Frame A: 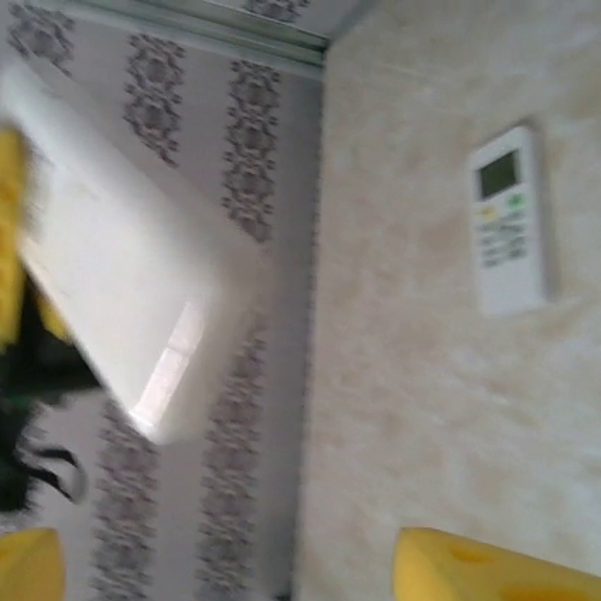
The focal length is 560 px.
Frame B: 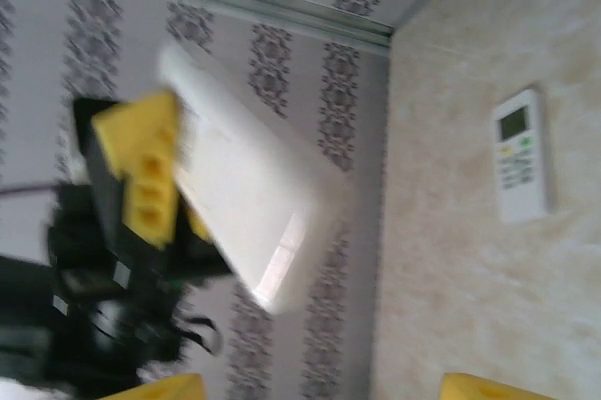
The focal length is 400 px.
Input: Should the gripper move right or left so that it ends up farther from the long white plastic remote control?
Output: Left.
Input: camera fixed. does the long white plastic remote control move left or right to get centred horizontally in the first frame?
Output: Left.
